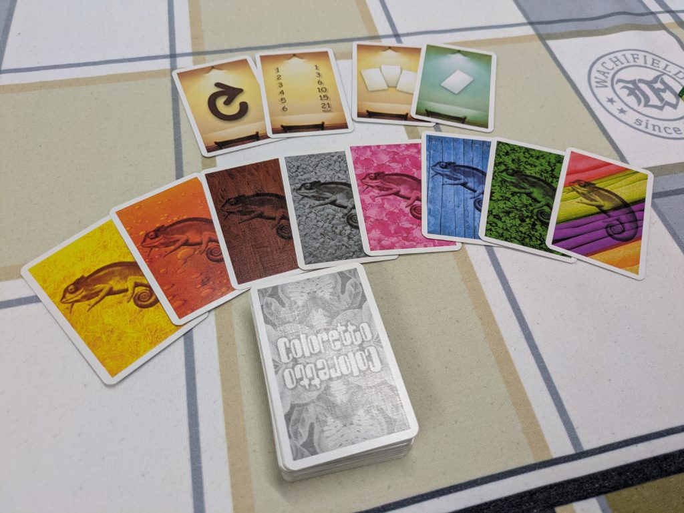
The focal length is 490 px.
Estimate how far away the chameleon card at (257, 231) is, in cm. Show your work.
Endpoints: (240, 165), (262, 278)
Actual span: about 6.8 cm
Span in pixels = sqrt((262 - 240)^2 + (278 - 165)^2) = 115 px
Distance from the camera = focal length * actual span / span in pixels = 490 * 6.8 / 115 = 29.0 cm
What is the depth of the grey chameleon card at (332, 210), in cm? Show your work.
Endpoints: (326, 151), (346, 263)
Actual span: about 6.9 cm
Span in pixels = sqrt((346 - 326)^2 + (263 - 151)^2) = 114 px
Distance from the camera = focal length * actual span / span in pixels = 490 * 6.9 / 114 = 29.7 cm
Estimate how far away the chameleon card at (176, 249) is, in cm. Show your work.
Endpoints: (153, 192), (208, 311)
Actual span: about 7.4 cm
Span in pixels = sqrt((208 - 153)^2 + (311 - 192)^2) = 131 px
Distance from the camera = focal length * actual span / span in pixels = 490 * 7.4 / 131 = 27.7 cm
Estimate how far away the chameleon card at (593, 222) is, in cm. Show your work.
Endpoints: (614, 161), (591, 264)
Actual span: about 6.7 cm
Span in pixels = sqrt((614 - 591)^2 + (264 - 161)^2) = 106 px
Distance from the camera = focal length * actual span / span in pixels = 490 * 6.7 / 106 = 31.0 cm
